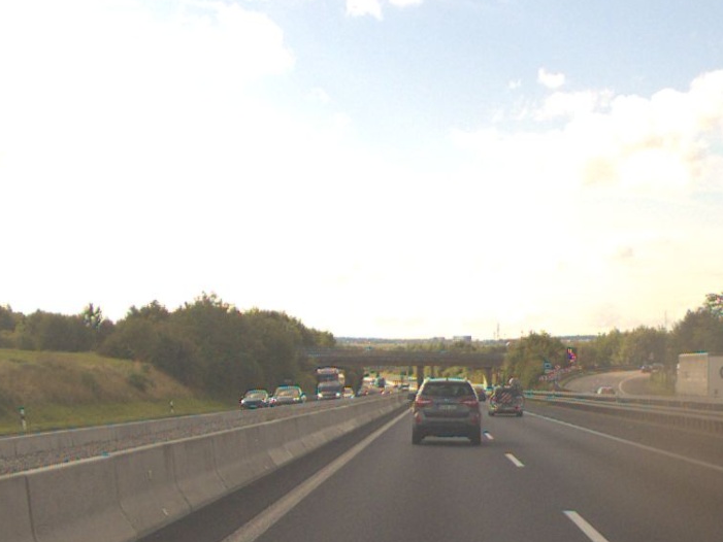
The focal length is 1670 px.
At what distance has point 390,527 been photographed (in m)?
18.1

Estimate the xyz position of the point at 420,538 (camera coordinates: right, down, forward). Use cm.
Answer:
(60, 260, 1685)

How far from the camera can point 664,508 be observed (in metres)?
20.8

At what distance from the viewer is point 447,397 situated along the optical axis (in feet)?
140

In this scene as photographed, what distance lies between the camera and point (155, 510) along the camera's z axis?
17.6 metres

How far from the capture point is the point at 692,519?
19.0m

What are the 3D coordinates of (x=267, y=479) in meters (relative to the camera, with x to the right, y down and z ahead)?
(-1.50, 3.19, 26.69)

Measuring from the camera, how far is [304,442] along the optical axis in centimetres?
3766

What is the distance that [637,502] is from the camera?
22.0 meters

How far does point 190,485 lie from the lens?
20.5m

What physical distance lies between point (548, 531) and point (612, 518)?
1.85 m

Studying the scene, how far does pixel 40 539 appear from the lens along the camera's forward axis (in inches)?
509

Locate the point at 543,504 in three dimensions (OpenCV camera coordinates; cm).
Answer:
(236, 290, 2141)
